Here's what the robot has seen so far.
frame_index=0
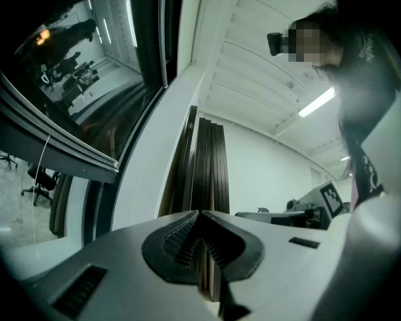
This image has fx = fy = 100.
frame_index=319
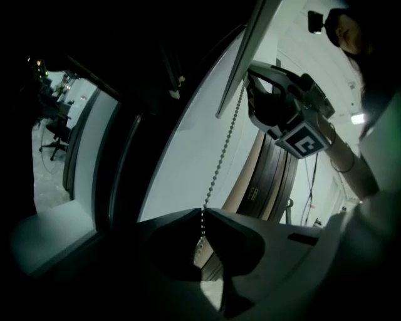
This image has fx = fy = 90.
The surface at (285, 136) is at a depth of 12.4 cm.
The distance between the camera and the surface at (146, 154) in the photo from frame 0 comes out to 58.2 cm.
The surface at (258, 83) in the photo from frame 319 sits 13.2 cm from the camera.
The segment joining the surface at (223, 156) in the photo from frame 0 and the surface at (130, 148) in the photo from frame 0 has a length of 75.3 cm.
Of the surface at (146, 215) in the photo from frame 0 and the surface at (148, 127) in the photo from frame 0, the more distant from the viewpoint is the surface at (148, 127) in the photo from frame 0.
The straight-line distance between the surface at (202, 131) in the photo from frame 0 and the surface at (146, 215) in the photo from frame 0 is 82.4 cm.
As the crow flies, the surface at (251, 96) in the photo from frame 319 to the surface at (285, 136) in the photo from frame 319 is 9.0 cm.
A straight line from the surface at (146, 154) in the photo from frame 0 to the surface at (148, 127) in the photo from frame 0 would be 20.0 cm long.
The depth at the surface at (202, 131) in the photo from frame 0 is 93.0 cm.
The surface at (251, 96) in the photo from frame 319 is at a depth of 13.6 cm.
